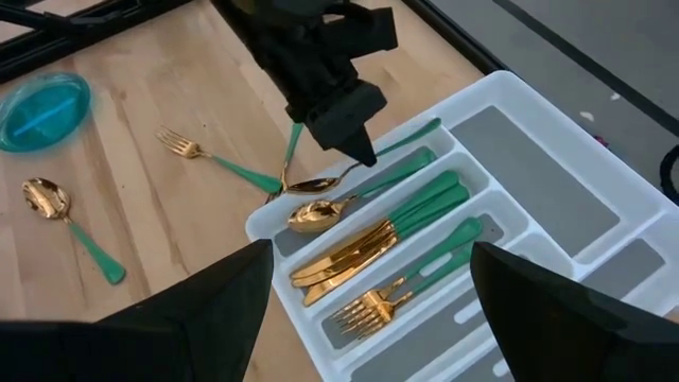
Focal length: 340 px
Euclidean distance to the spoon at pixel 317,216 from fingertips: 28.4 cm
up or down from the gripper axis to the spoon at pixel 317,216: down
